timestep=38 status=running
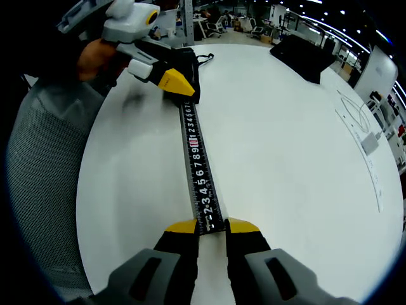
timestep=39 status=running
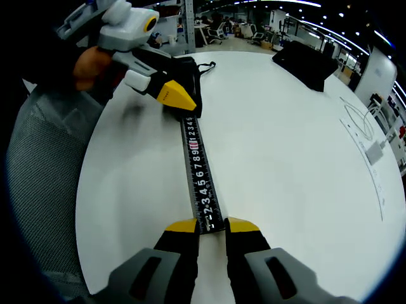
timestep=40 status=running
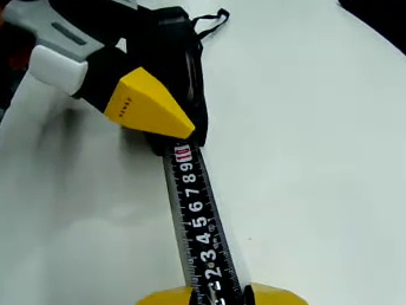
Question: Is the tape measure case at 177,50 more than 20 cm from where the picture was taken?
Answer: no

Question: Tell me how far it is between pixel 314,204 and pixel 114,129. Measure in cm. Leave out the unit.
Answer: 16.0

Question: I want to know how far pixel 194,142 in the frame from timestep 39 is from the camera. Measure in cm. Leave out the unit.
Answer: 16.1

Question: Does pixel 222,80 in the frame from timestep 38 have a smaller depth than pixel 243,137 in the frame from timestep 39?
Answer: no

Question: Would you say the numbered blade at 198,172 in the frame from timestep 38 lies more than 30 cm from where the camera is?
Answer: no

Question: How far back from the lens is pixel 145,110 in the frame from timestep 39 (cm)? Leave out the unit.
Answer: 22.2

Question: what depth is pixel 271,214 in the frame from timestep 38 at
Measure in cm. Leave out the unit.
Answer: 12.4

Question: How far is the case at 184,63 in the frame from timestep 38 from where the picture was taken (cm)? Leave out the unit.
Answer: 15.4

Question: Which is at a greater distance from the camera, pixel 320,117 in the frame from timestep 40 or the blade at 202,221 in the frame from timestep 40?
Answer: pixel 320,117 in the frame from timestep 40

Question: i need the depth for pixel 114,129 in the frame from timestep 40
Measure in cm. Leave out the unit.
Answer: 19.7

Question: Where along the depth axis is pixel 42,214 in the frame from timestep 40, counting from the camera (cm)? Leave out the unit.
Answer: 15.3

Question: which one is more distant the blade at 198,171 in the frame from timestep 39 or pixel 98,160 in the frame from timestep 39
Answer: pixel 98,160 in the frame from timestep 39

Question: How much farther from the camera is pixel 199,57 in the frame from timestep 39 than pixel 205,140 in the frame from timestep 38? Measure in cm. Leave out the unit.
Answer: 20.3

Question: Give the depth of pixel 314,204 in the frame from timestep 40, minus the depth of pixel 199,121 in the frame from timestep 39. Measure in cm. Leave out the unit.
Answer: -5.2

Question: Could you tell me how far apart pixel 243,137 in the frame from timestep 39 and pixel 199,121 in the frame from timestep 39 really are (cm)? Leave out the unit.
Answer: 7.1

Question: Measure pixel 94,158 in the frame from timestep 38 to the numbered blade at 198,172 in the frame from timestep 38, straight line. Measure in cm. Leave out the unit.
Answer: 17.9

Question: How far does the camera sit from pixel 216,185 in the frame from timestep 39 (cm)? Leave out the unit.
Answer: 14.4

